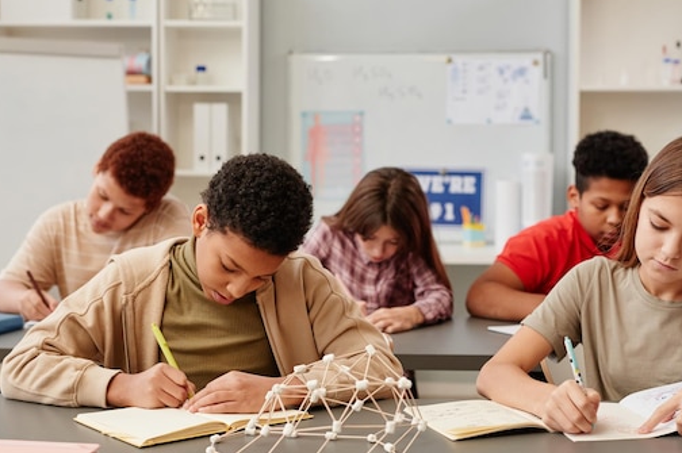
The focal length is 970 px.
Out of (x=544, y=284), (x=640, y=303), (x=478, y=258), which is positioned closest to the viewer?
(x=640, y=303)

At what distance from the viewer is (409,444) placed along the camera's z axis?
1341mm

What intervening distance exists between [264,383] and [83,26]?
328 centimetres

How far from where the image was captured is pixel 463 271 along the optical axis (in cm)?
446

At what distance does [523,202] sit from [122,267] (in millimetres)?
2782

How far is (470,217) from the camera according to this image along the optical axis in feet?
14.4

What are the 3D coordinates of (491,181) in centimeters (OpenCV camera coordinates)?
(69, -20, 442)

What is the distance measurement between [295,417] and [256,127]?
122 inches

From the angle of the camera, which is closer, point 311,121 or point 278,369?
point 278,369

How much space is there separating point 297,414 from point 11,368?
51 cm

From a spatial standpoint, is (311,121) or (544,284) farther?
(311,121)

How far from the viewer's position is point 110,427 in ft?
4.59

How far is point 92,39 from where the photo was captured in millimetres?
4585

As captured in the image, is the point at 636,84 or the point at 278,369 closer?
the point at 278,369

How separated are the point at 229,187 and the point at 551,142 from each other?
10.1 feet

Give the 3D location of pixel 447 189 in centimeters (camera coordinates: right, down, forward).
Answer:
(49, -17, 444)

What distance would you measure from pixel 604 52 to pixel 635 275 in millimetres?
2755

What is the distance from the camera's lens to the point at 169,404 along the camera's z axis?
1.52 meters

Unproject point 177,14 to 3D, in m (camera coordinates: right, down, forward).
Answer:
(-0.75, -0.98, 4.53)

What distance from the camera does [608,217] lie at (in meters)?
2.81

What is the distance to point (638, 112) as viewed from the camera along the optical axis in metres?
4.34

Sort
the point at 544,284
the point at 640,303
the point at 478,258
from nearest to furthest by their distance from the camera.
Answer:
the point at 640,303 < the point at 544,284 < the point at 478,258

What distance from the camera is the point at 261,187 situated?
154 cm
